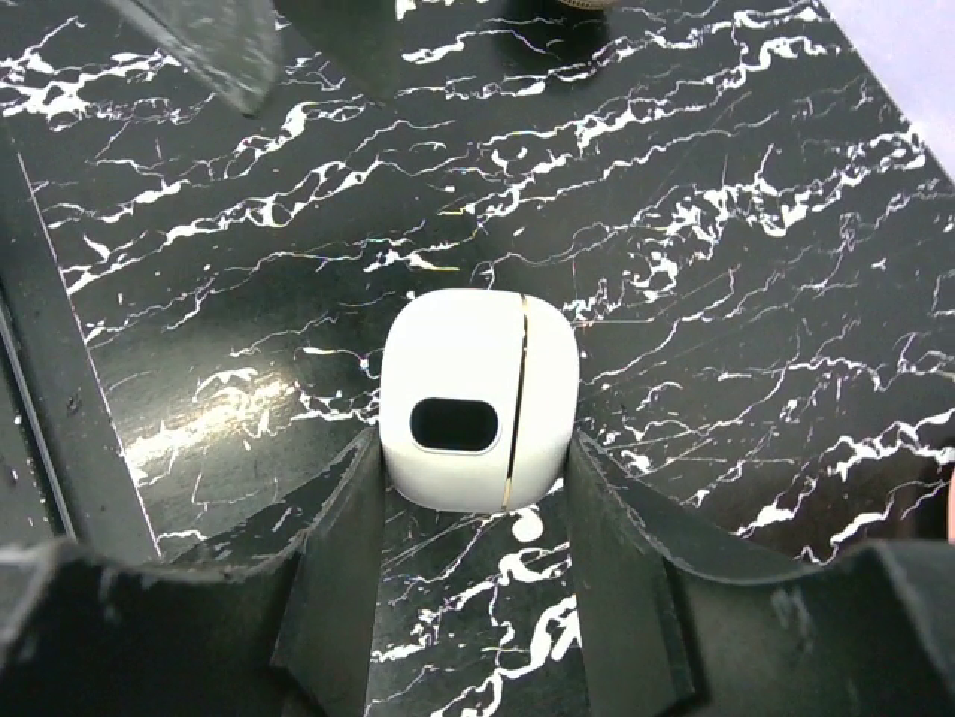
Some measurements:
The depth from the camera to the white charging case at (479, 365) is 12.3 cm.
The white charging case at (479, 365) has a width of 4.3 cm.
